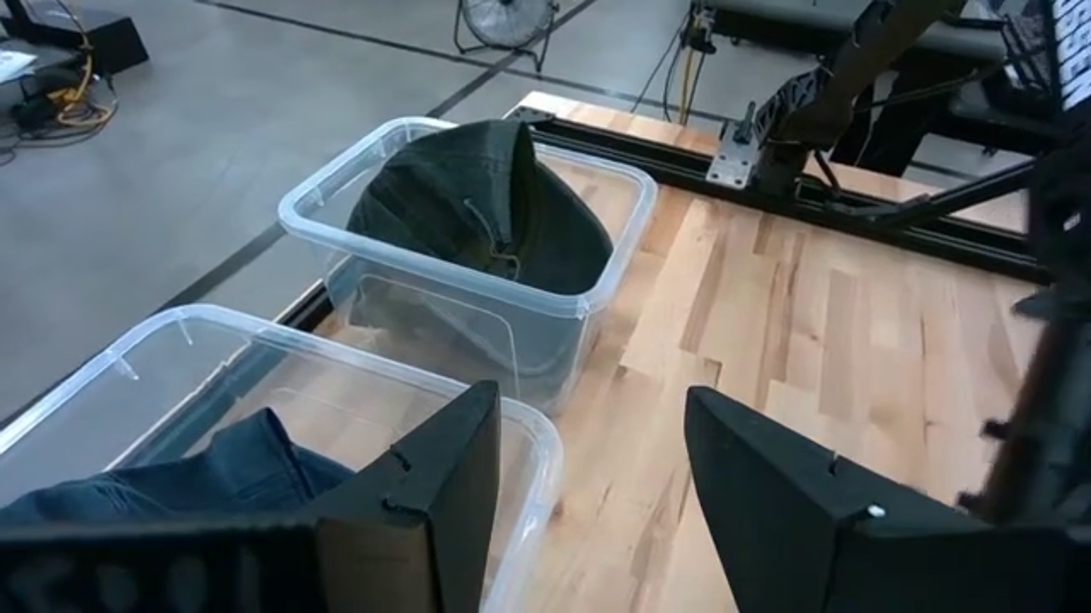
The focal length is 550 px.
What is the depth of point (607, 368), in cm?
53.1
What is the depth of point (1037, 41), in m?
0.323
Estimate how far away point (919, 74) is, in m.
0.942
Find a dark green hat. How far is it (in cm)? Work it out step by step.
Position in the image: (486, 203)
Endpoints: (385, 162), (604, 228)
Size in the image = √((604 - 385)² + (228 - 162)²) = 229 px
Physical size ≈ 20.8 cm
Depth = focal length · physical size / size in the image = 550 · 20.8 / 229 = 50.0 cm
